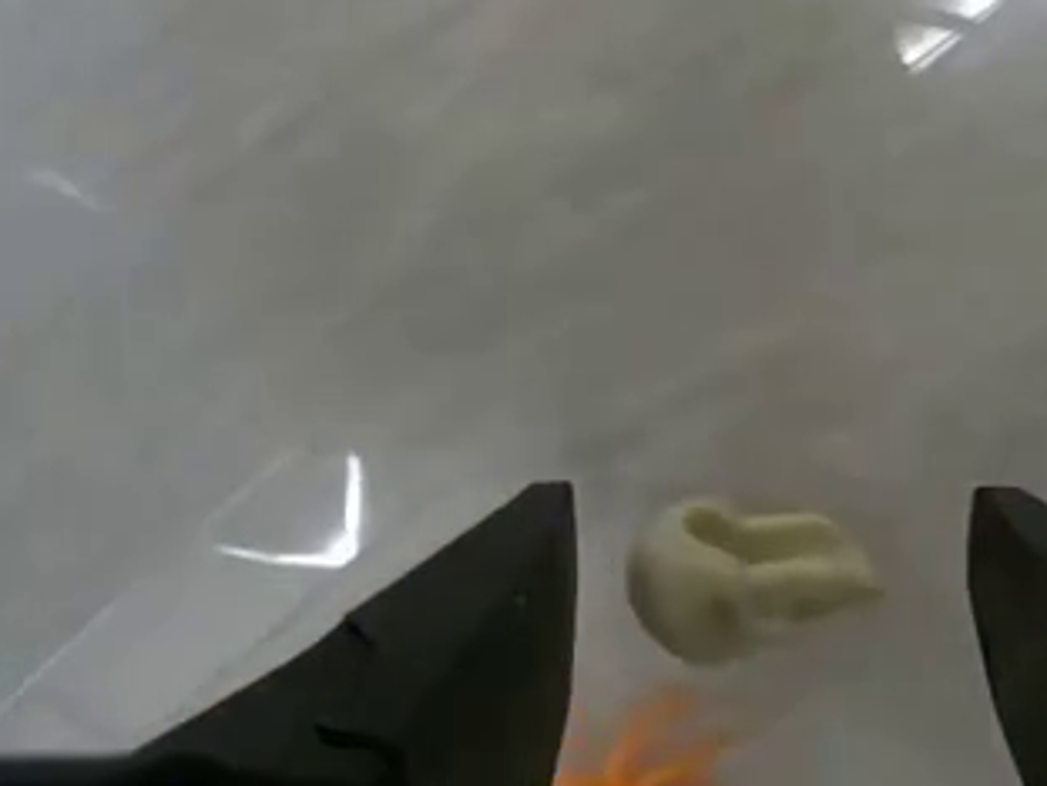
Does the small tan trinket at x=746, y=579 measure under 3.1 centimetres across?
A: No
B: Yes
B
Does the small tan trinket at x=746, y=579 need to be pushed right or left to be horizontally centred in the photo?
A: left
B: right
A
